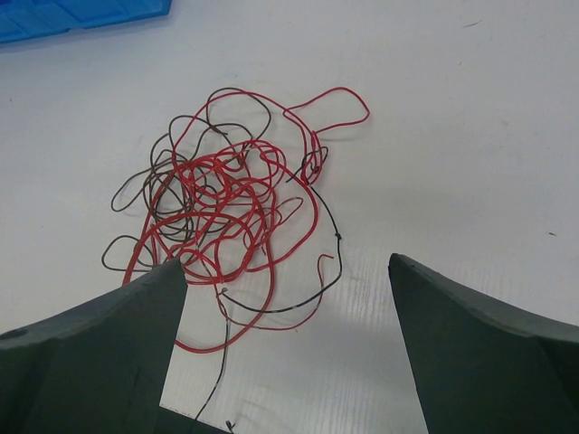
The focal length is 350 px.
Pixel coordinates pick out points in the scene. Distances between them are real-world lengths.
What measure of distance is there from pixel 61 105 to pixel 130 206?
18.1 centimetres

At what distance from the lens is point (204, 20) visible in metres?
0.37

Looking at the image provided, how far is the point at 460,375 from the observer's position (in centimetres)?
8.9

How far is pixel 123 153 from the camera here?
35.8 cm

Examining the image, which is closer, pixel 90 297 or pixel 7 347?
pixel 7 347

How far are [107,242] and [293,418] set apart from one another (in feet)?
0.76

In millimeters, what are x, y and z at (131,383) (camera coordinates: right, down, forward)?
(-44, 45, 98)

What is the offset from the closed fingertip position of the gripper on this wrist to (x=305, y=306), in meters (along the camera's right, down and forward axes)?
(0.012, 0.045, 0.114)

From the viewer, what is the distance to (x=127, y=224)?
334 millimetres

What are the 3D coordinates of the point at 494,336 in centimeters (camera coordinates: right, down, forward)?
(4.3, 2.4, 7.4)

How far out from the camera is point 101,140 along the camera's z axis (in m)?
0.37

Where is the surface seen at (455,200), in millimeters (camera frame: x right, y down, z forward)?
(117, -15, 249)

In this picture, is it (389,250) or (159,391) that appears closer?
(159,391)

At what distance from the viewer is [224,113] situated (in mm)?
331

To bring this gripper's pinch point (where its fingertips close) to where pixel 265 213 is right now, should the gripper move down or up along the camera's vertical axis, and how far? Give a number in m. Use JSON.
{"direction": "up", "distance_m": 0.024}

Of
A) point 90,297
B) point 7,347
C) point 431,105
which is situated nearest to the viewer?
point 7,347

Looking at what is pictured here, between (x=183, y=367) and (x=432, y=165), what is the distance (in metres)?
0.25

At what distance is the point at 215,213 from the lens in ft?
0.98

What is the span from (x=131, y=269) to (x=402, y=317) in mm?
262

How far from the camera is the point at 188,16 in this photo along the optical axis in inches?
14.94

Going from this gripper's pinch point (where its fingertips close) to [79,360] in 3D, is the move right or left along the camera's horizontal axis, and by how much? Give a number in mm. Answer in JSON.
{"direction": "left", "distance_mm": 44}

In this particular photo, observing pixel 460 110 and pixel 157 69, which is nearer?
pixel 460 110

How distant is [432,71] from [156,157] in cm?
25.8

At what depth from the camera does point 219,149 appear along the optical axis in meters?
0.32

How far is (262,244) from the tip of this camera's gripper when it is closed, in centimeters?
13.7

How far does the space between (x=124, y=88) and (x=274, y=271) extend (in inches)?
10.70

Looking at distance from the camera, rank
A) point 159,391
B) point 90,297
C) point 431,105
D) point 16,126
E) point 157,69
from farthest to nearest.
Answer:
1. point 16,126
2. point 157,69
3. point 90,297
4. point 431,105
5. point 159,391
